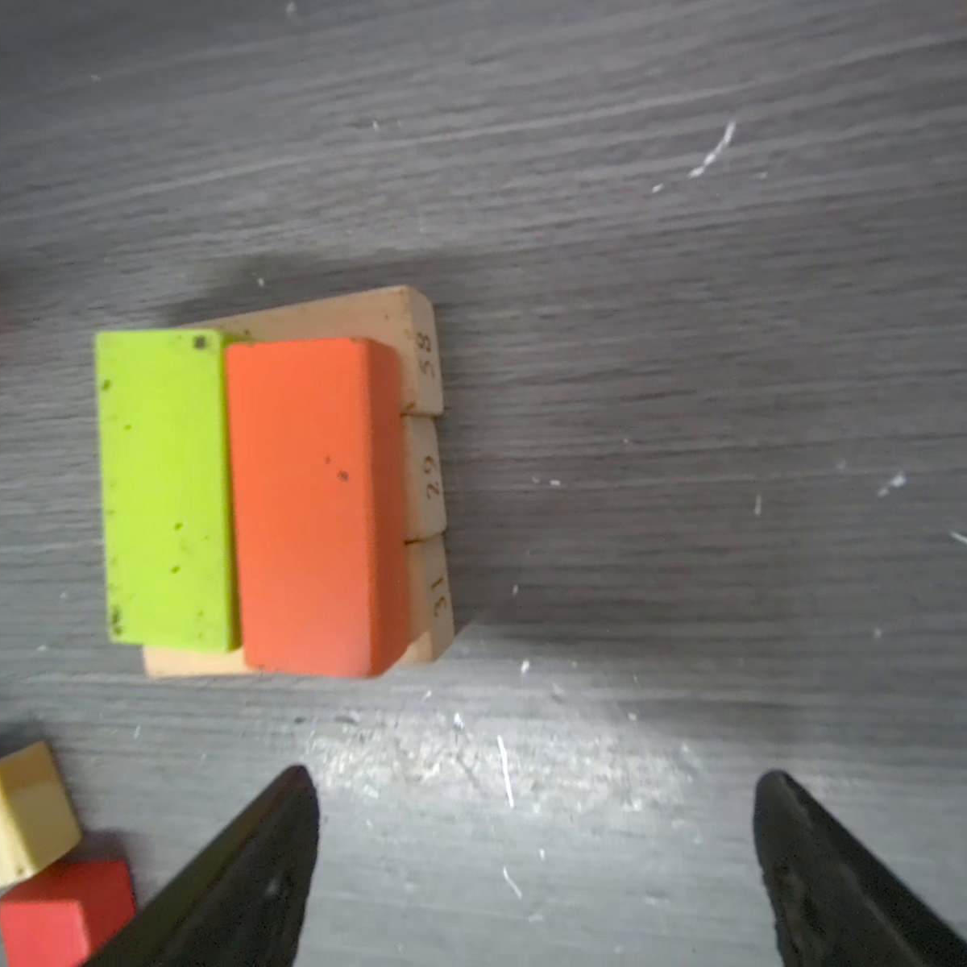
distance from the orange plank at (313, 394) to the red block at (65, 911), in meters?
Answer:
0.158
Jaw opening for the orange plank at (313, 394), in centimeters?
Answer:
3.3
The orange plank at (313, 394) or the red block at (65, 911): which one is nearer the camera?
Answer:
orange plank
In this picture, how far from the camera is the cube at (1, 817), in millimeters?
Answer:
148
